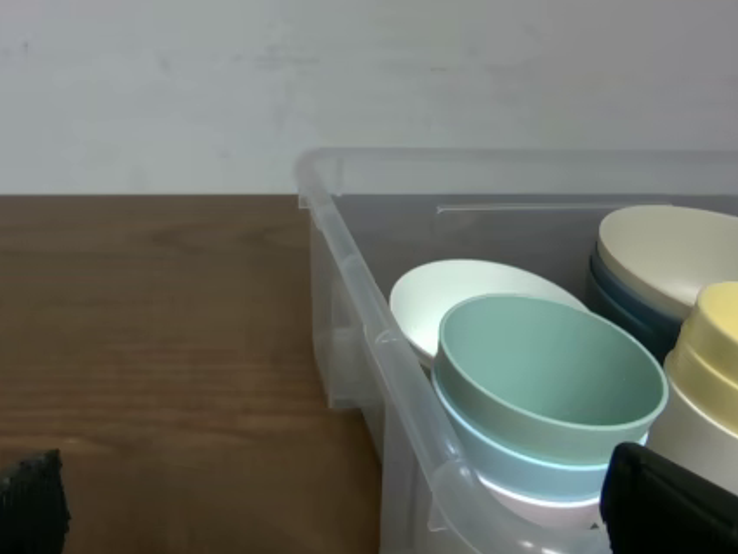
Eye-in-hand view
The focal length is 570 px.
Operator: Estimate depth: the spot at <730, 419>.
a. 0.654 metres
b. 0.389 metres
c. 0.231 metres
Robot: c
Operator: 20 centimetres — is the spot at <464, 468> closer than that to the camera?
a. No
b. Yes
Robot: b
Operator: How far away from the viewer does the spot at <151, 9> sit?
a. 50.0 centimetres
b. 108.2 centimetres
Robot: a
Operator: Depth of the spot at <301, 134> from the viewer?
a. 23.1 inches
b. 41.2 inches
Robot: a
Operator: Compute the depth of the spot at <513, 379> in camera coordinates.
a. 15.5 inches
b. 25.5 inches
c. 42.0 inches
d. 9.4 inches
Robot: d
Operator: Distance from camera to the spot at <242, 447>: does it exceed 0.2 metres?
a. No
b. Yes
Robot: b
